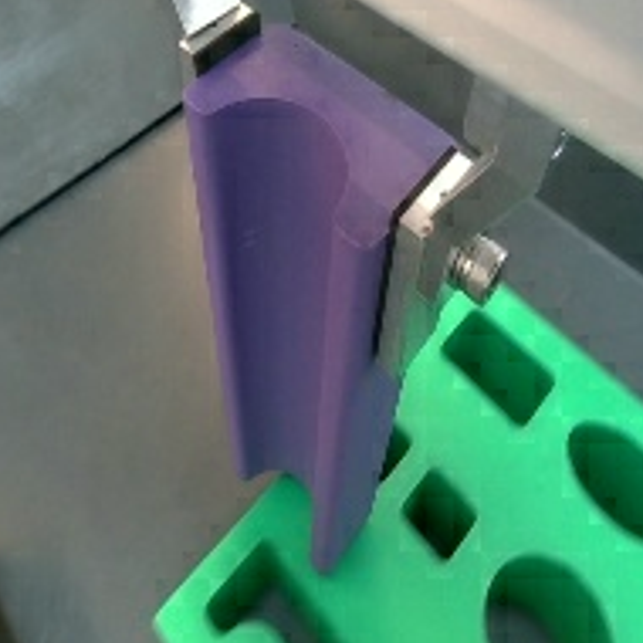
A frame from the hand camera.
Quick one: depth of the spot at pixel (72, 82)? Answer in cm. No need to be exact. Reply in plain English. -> Along the camera's viewing axis, the spot at pixel (72, 82) is 42 centimeters out.
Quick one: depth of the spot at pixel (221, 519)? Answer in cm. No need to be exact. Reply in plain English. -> Along the camera's viewing axis, the spot at pixel (221, 519) is 29 centimeters out.
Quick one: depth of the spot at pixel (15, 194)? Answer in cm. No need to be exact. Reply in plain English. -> Along the camera's viewing axis, the spot at pixel (15, 194) is 40 centimeters out.
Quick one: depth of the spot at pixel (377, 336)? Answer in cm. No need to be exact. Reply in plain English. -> Along the camera's viewing axis, the spot at pixel (377, 336) is 13 centimeters out.
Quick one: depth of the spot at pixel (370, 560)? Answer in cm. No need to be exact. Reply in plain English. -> Along the camera's viewing axis, the spot at pixel (370, 560) is 23 centimeters out.
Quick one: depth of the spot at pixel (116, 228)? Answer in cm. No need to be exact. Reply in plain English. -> Along the camera's viewing axis, the spot at pixel (116, 228) is 40 centimeters out.
